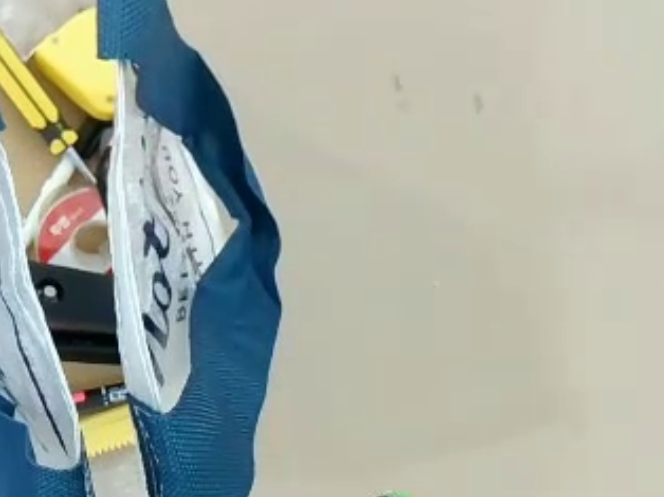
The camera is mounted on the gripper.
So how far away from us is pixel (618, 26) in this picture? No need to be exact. 54 cm
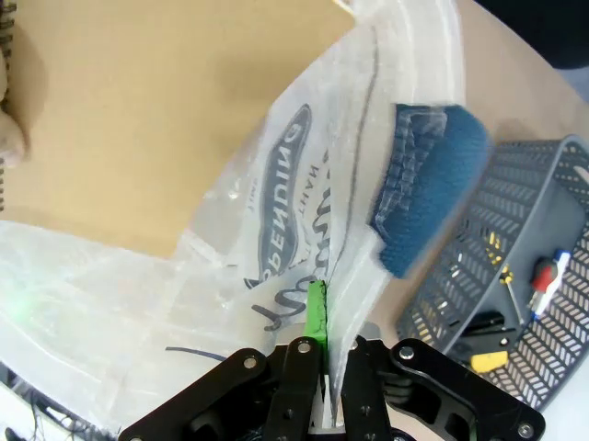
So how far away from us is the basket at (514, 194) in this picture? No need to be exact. 27 cm
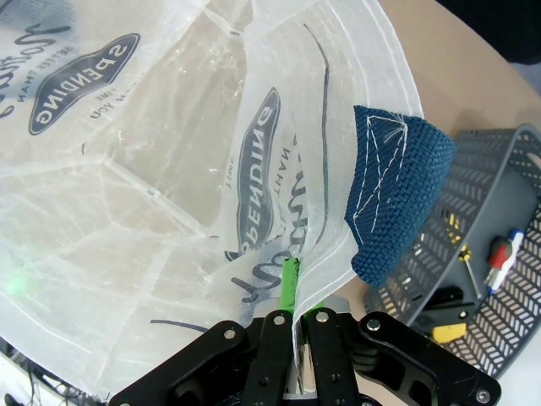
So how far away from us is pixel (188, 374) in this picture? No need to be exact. 8 cm
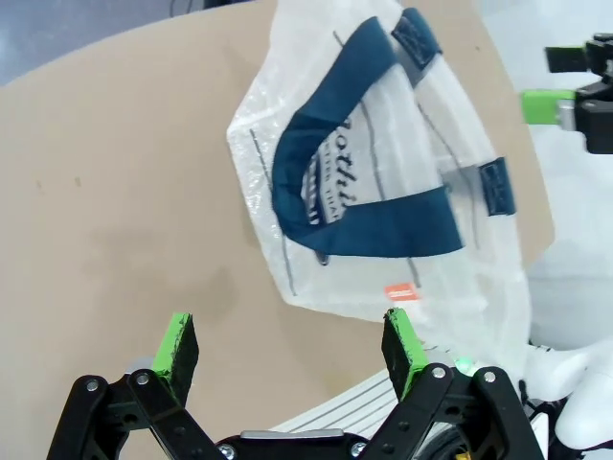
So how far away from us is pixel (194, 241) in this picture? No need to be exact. 41 cm
